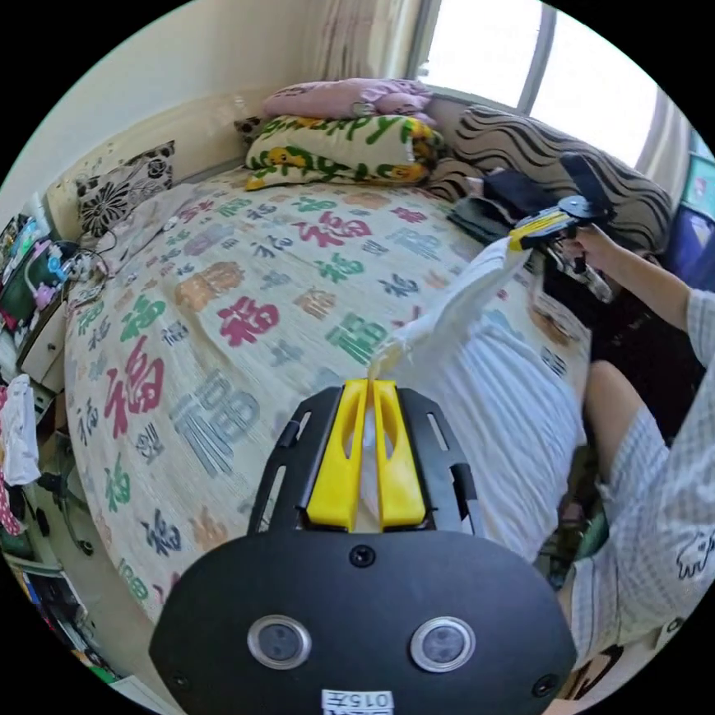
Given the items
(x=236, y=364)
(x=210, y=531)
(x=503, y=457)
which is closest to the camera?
(x=210, y=531)

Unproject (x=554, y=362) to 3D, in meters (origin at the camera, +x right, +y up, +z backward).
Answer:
(0.497, -0.003, -0.454)

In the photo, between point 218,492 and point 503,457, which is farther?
point 503,457

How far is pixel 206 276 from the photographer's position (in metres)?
0.530

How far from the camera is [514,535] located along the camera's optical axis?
0.264m

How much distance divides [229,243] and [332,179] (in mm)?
632

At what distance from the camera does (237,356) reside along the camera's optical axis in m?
0.406

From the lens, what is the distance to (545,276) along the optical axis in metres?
0.521

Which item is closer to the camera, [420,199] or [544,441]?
[544,441]

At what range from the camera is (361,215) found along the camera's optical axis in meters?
0.722

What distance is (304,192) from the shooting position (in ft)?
2.729

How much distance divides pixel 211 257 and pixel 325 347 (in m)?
0.490

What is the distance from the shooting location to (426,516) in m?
0.057

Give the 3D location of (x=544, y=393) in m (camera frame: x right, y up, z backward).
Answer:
(0.410, -0.072, -0.402)

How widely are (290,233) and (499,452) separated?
2.515 ft

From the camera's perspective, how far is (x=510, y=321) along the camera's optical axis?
50.8 cm

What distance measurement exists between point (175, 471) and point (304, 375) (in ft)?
0.942

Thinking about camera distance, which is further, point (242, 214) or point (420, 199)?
point (420, 199)

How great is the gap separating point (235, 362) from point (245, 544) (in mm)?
410

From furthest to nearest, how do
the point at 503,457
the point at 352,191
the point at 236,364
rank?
the point at 352,191 → the point at 236,364 → the point at 503,457

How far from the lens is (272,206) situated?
0.749 meters

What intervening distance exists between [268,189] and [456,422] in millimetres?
1156

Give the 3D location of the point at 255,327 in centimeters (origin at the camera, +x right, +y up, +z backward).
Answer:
(-20.9, 6.4, -44.8)
